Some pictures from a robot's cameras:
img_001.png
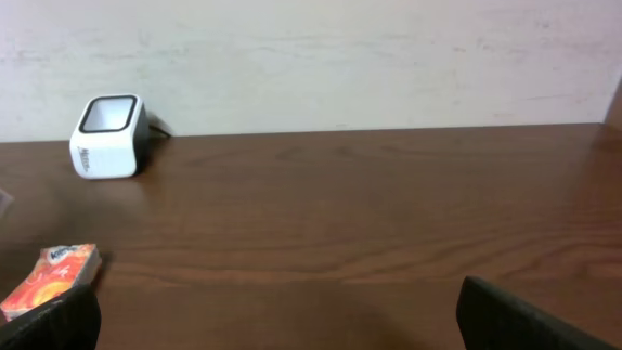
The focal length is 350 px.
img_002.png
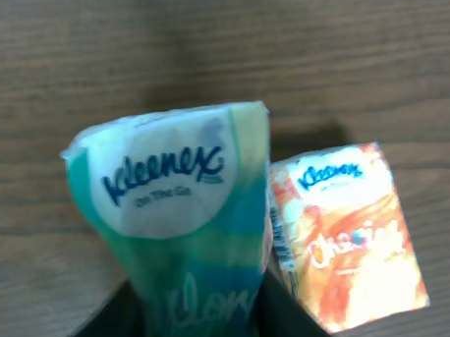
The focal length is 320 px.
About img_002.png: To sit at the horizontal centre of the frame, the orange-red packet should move left.
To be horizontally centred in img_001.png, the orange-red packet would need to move right.
